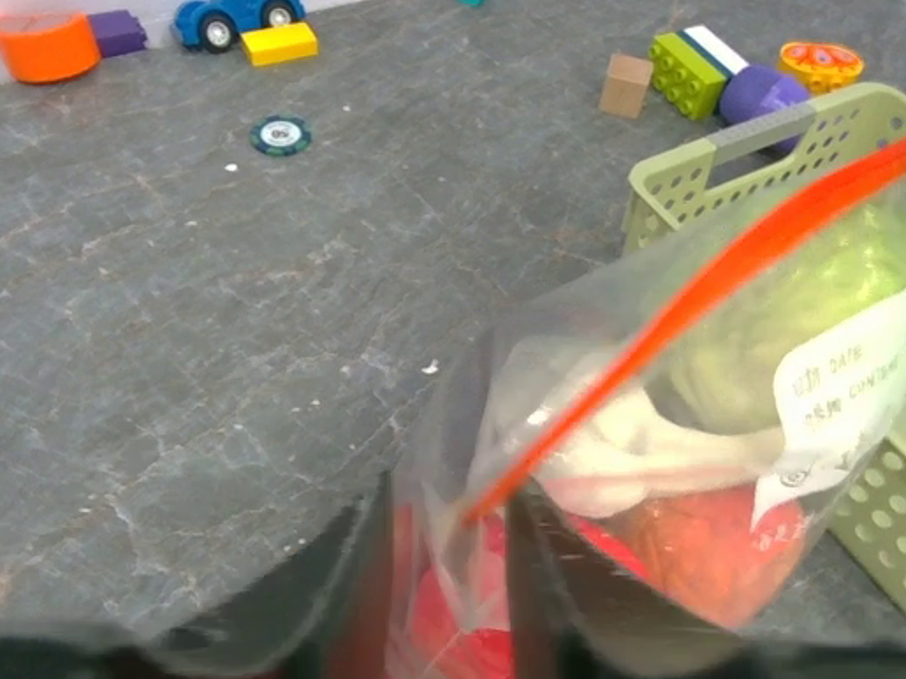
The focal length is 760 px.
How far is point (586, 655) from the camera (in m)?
0.07
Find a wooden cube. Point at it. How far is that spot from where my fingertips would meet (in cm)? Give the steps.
Where the fingertips would meet: pixel (449, 491), depth ≈ 14.9 cm
Wooden cube: pixel (630, 73), depth ≈ 53.8 cm
Ahead = object depth - fingertip depth = 53.8 - 14.9 = 38.9 cm
Right of the fingertips ≈ 12.4 cm
Down from the fingertips ≈ -24.8 cm
Straight-line distance = sqrt(ahead^2 + right^2 + down^2) = sqrt(38.9^2 + 12.4^2 + (-24.8)^2) = 47.8 cm
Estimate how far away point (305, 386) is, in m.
0.40
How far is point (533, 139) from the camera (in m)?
0.53
